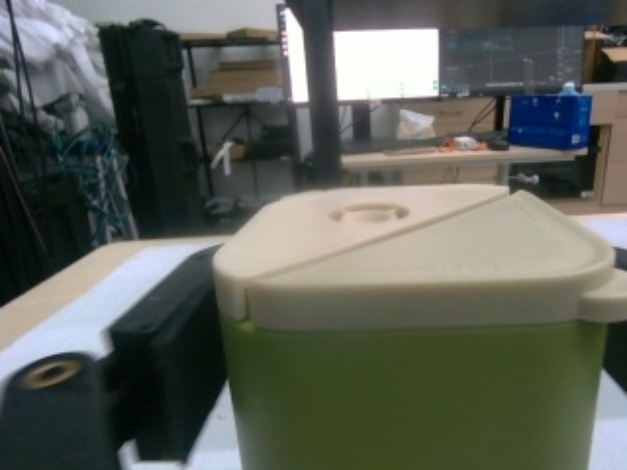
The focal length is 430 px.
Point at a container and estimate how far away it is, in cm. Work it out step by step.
Pixel: (547, 116)
Endpoints: (510, 123), (588, 123)
Apparent span = 588 - 510 = 78 px
Actual span ~ 24.4 cm
Distance from the camera = focal length * actual span / apparent span = 430 * 24.4 / 78 = 134.5 cm
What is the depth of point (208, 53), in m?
2.933
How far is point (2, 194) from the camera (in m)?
0.948
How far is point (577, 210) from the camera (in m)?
2.696
